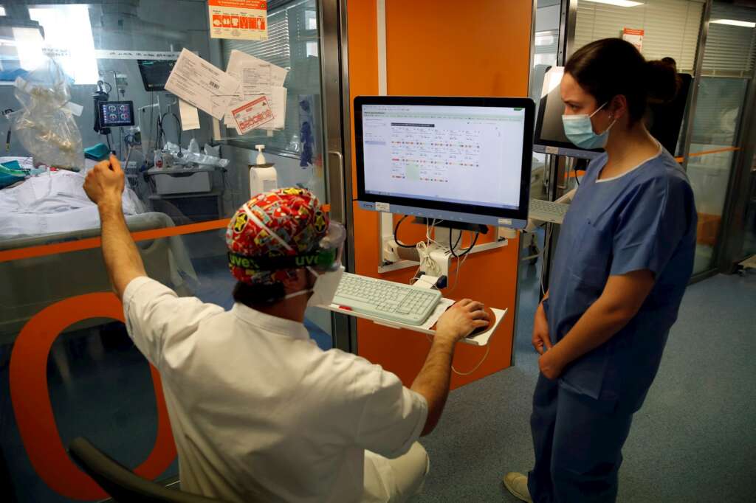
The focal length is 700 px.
object width the flat-screen wall monitor seen at (445, 158): 0.48 m
